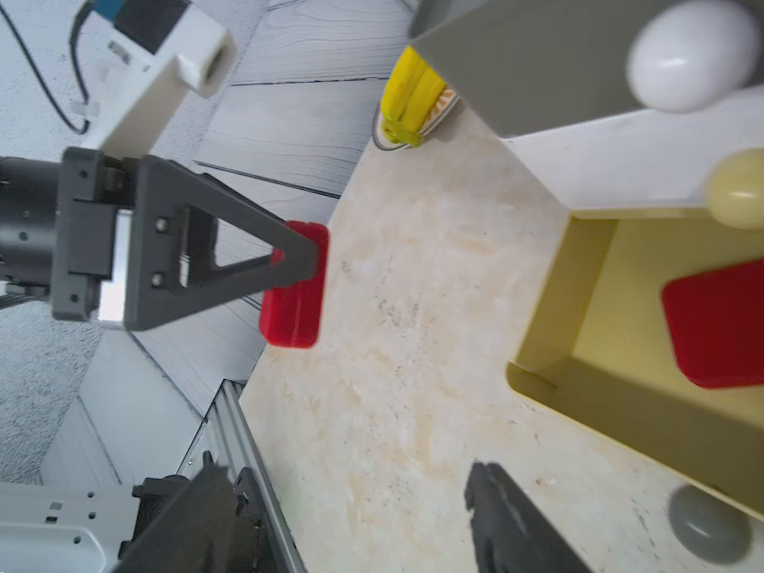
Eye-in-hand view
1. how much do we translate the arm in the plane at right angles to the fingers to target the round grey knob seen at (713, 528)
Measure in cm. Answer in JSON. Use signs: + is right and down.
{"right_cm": 15.7, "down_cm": 9.5}
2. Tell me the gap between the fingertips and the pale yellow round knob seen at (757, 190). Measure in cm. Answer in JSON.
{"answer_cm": 16.3}
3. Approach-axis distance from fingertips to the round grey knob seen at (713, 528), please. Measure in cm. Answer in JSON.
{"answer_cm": 4.3}
